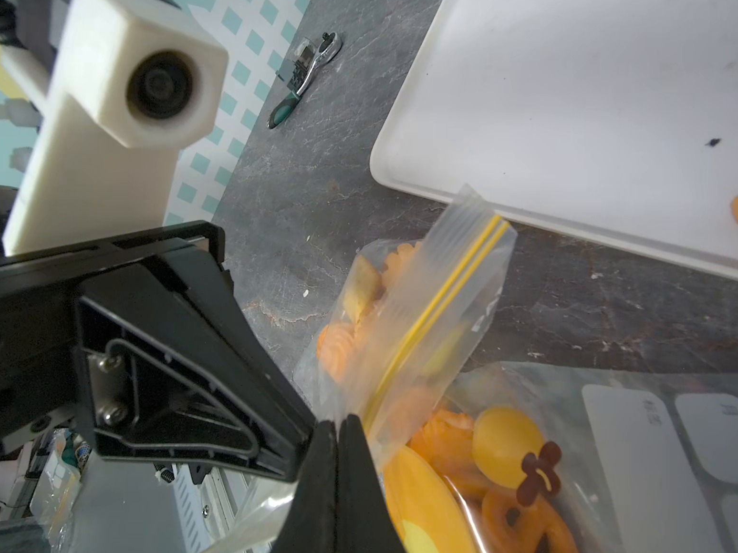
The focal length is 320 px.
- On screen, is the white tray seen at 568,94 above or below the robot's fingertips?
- above
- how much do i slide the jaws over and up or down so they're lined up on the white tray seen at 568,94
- right 14.3 cm and up 8.6 cm
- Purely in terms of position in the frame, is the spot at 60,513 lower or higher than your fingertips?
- lower
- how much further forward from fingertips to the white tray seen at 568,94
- 15.9 cm
